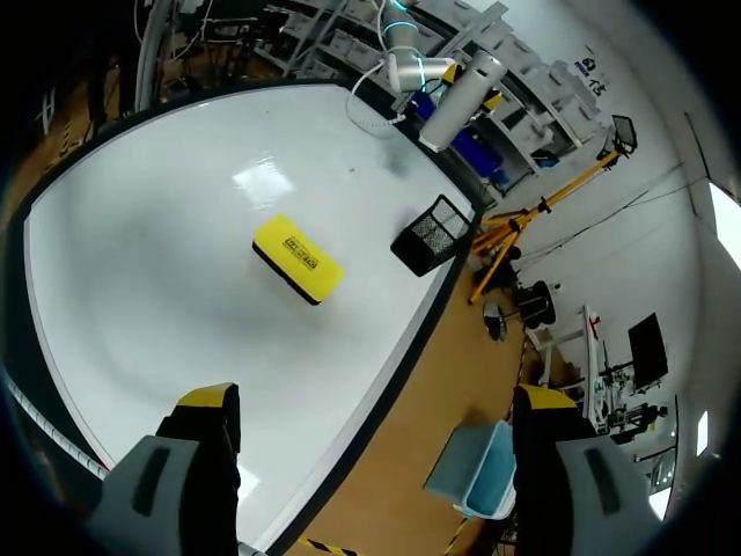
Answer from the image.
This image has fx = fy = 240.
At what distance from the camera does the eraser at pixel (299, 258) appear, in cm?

Somewhere near 25.8 cm.

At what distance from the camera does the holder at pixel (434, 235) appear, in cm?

Somewhere near 34.0 cm.

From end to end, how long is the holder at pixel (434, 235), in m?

It's 0.121 m long.

